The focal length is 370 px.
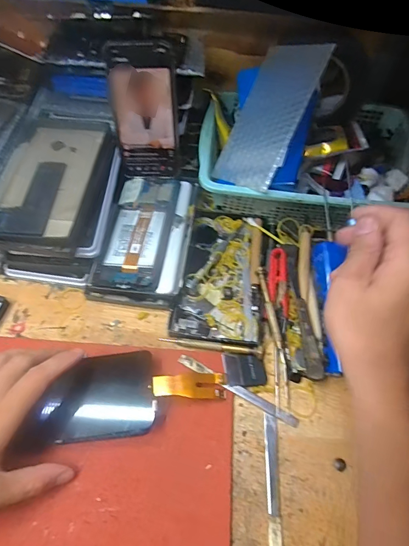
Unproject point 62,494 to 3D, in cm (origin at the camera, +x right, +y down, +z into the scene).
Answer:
(-12.0, 18.7, 31.1)

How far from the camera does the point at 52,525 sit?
0.981ft

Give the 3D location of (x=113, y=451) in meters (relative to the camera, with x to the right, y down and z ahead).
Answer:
(-0.081, 0.160, 0.330)

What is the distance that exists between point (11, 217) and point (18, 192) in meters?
0.033

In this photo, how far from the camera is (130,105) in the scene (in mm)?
416

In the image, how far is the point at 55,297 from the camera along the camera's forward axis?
41.9cm

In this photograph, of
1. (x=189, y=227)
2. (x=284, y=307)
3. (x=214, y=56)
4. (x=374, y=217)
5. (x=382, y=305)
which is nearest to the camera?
(x=382, y=305)

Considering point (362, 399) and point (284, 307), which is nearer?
point (362, 399)

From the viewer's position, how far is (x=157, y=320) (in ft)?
1.330

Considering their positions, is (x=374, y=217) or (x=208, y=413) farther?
(x=208, y=413)

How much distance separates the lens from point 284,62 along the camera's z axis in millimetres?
409

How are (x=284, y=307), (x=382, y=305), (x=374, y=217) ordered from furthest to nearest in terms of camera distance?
1. (x=284, y=307)
2. (x=374, y=217)
3. (x=382, y=305)

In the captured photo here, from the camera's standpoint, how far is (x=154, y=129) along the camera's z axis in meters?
0.433

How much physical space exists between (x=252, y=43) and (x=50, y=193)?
305 mm

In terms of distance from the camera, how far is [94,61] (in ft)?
1.325

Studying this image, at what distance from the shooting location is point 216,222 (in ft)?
1.551

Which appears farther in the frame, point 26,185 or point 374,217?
point 26,185

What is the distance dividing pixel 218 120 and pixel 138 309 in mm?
262

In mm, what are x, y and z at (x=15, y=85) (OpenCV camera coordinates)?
(-217, -215, 422)

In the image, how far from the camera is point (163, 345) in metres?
0.390

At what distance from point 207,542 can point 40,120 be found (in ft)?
1.573

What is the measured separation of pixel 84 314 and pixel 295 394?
9.45 inches

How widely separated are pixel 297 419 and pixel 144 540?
16.8 cm
